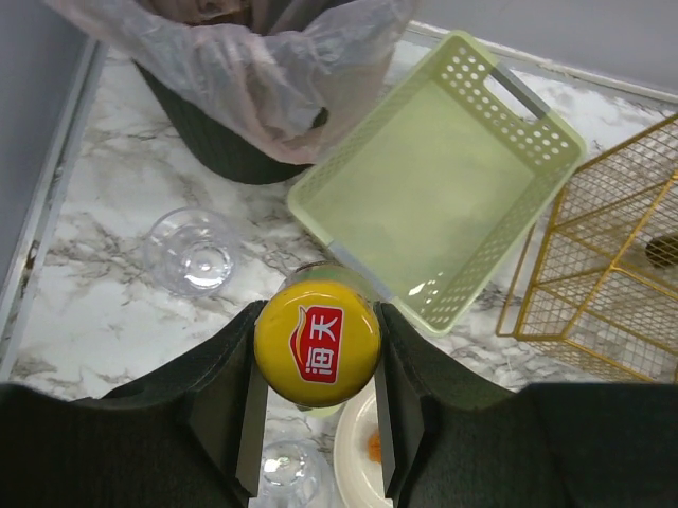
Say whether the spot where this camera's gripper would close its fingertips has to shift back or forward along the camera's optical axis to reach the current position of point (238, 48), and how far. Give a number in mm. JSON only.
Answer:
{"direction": "forward", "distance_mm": 66}

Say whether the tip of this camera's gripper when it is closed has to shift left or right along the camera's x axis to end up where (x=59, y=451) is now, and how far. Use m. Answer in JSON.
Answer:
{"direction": "left", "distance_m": 0.020}

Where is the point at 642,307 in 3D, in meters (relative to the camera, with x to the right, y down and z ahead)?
(0.396, 0.064, 0.542)

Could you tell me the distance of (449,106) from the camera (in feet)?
1.787

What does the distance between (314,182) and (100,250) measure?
0.242m

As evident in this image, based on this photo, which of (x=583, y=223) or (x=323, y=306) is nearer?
(x=323, y=306)

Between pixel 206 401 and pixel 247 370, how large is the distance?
3.0 centimetres

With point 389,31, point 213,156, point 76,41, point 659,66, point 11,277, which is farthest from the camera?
point 659,66

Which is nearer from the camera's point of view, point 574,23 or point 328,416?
point 328,416

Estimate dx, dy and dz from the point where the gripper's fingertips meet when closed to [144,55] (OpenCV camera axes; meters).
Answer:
(-0.096, -0.125, 0.065)

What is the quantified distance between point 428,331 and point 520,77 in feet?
1.336

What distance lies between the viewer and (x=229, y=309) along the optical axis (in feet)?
1.497

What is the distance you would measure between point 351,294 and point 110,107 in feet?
1.602

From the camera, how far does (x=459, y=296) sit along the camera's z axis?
1.451 feet

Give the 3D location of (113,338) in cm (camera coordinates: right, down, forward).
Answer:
(-23.9, 8.3, 43.1)

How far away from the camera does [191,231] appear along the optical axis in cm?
46.2

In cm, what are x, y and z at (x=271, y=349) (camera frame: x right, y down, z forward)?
(-1.8, 2.4, 10.8)

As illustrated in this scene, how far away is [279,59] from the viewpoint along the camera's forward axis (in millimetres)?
220

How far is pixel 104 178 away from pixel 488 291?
467 millimetres

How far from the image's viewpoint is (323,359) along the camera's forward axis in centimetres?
10.7

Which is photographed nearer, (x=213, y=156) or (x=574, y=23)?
(x=213, y=156)

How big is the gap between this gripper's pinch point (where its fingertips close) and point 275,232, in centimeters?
34.2

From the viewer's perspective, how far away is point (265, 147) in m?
0.303

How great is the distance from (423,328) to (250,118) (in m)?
0.256

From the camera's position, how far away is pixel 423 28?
56.7 centimetres

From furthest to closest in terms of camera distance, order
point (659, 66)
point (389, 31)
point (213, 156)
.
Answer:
point (659, 66)
point (213, 156)
point (389, 31)

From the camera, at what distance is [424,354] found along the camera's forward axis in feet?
0.308
